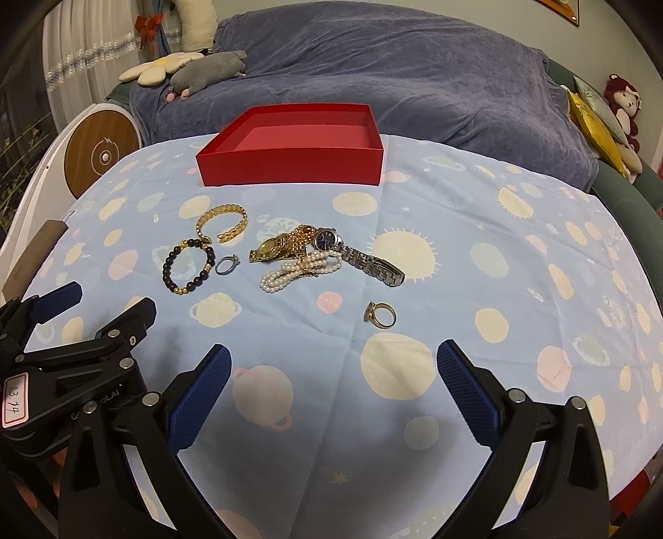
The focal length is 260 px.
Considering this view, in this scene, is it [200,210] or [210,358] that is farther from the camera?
[200,210]

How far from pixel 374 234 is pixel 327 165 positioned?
0.359 ft

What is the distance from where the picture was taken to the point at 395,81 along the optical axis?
0.82 metres

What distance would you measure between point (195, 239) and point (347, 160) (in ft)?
0.63

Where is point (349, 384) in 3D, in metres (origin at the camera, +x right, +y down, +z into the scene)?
(0.011, 0.075, 0.155)

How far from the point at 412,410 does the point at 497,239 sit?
0.21 m

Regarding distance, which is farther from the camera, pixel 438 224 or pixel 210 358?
pixel 438 224

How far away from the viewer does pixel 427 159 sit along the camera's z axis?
35.5 cm

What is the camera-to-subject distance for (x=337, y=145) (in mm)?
386

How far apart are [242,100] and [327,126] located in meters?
0.62

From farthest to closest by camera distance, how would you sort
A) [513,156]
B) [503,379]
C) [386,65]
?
[386,65] > [513,156] > [503,379]

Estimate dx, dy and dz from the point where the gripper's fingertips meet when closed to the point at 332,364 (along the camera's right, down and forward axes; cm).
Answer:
(0.0, 2.8, 3.5)

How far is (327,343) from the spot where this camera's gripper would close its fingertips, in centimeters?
4.8

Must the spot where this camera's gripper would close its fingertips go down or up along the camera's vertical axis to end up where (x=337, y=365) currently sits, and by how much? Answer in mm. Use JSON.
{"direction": "down", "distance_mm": 29}

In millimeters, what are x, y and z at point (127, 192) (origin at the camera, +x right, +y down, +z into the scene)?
(-364, -136, 329)

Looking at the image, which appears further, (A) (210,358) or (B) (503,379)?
(B) (503,379)

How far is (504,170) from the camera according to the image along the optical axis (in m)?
0.37

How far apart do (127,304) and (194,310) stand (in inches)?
3.37

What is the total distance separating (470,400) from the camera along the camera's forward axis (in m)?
0.07

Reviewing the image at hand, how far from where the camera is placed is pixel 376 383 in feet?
0.51

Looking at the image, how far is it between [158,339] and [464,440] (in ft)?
0.79

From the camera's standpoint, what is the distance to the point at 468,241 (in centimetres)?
24.4

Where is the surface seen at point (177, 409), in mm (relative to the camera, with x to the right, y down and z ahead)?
(-48, 44, 60)

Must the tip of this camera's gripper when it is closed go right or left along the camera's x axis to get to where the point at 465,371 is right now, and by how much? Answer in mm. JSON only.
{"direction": "right", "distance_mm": 50}

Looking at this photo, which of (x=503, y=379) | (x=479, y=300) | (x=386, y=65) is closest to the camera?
(x=503, y=379)

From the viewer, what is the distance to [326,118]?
44.5 centimetres

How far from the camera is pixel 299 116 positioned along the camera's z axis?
0.44m
